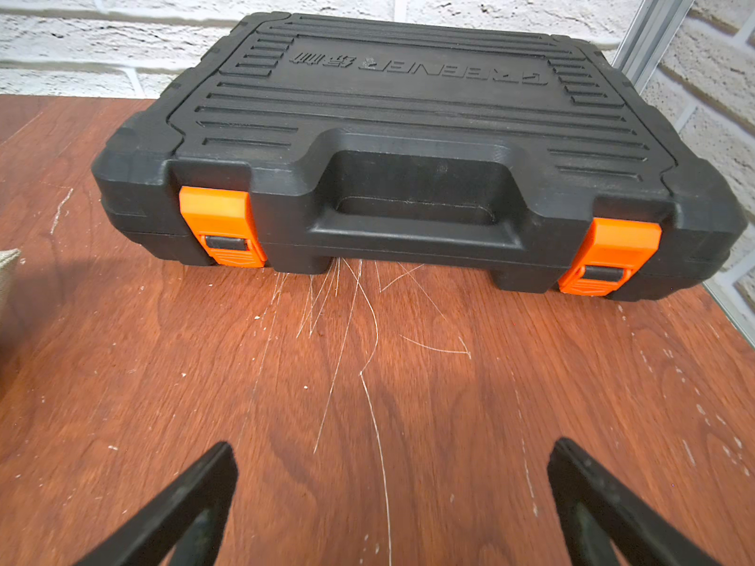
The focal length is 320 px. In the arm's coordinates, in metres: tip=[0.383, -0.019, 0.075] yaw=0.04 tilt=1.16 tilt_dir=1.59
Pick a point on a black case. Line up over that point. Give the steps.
Black case: at (398, 122)
Where the gripper would land: (391, 495)
Offset right in the picture ≈ -0.001 m
Offset up in the picture ≈ 0.172 m
Picture right, in the arm's axes = (cos(yaw), sin(yaw)) = (cos(0.04), sin(0.04)) = (0.999, 0.040)
Picture up, in the arm's axes = (-sin(yaw), cos(yaw)) = (-0.040, 0.999)
Move = offset right × picture right + offset up × picture up = -0.001 × (0.999, 0.040) + 0.172 × (-0.040, 0.999) = (-0.008, 0.172) m
Target = tip + move = (0.383, -0.019) + (-0.008, 0.172) = (0.375, 0.153) m
Distance to move = √((-0.008)² + 0.172²) = 0.172 m
Lined up already (within 0.02 m)? 0.172 ≥ 0.02, so no
